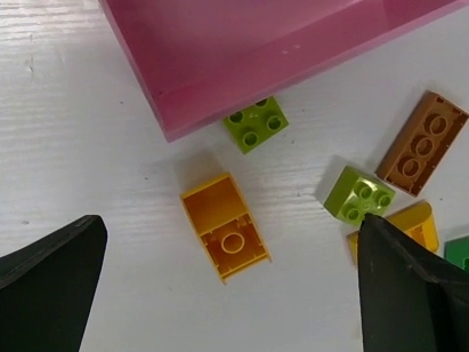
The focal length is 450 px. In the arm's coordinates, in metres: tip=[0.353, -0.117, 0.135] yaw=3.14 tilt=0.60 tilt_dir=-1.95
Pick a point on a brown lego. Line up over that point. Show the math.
Brown lego: pixel (435, 122)
Spot straight below the gripper: (171, 139)
Error right in the picture ≈ 0.173 m
Error up in the picture ≈ 0.003 m
Picture right, in the arm's axes = (cos(yaw), sin(yaw)) = (cos(3.14), sin(3.14)) = (-1.000, 0.002)
Picture up, in the arm's axes = (-sin(yaw), cos(yaw)) = (-0.002, -1.000)
Move = error right · picture right + error up · picture up = 0.173 · (-1.000, 0.002) + 0.003 · (-0.002, -1.000) = (-0.173, -0.003) m
Target = tip + move = (0.353, -0.117) + (-0.173, -0.003) = (0.180, -0.120) m
Distance to move = √((-0.173)² + (-0.003)²) = 0.173 m
Lined up before the move (within 0.02 m)? 0.173 ≥ 0.02, so no
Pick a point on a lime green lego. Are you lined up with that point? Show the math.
Lime green lego: pixel (252, 125)
Spot straight below the gripper: (171, 139)
Error right in the picture ≈ 0.044 m
Error up in the picture ≈ 0.010 m
Picture right, in the arm's axes = (cos(yaw), sin(yaw)) = (cos(3.14), sin(3.14)) = (-1.000, 0.002)
Picture up, in the arm's axes = (-sin(yaw), cos(yaw)) = (-0.002, -1.000)
Move = error right · picture right + error up · picture up = 0.044 · (-1.000, 0.002) + 0.010 · (-0.002, -1.000) = (-0.044, -0.010) m
Target = tip + move = (0.353, -0.117) + (-0.044, -0.010) = (0.309, -0.127) m
Distance to move = √((-0.044)² + (-0.010)²) = 0.045 m
Lined up (within 0.02 m)? 0.045 ≥ 0.02, so no
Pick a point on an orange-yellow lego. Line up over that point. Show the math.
Orange-yellow lego: pixel (215, 207)
Spot straight below the gripper: (171, 139)
Error right in the picture ≈ 0.020 m
Error up in the picture ≈ -0.033 m
Picture right, in the arm's axes = (cos(yaw), sin(yaw)) = (cos(3.14), sin(3.14)) = (-1.000, 0.002)
Picture up, in the arm's axes = (-sin(yaw), cos(yaw)) = (-0.002, -1.000)
Move = error right · picture right + error up · picture up = 0.020 · (-1.000, 0.002) + (-0.033) · (-0.002, -1.000) = (-0.020, 0.033) m
Target = tip + move = (0.353, -0.117) + (-0.020, 0.033) = (0.333, -0.084) m
Distance to move = √((-0.020)² + 0.033²) = 0.039 m
Lined up before the move (within 0.02 m)? 0.039 ≥ 0.02, so no
